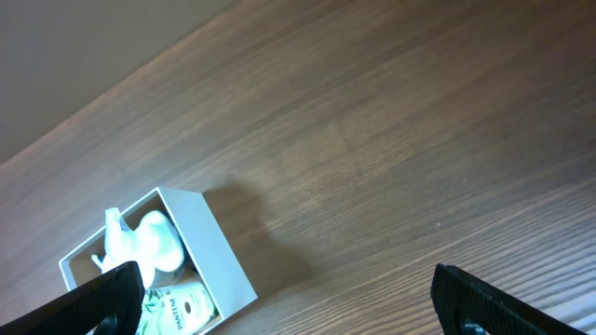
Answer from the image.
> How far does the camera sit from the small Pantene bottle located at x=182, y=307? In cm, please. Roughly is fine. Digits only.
31
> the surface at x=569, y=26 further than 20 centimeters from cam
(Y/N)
Y
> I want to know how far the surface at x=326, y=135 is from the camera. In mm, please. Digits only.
451
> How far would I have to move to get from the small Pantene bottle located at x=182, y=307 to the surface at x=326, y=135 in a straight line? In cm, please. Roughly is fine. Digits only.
29
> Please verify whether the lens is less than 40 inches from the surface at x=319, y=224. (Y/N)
Y
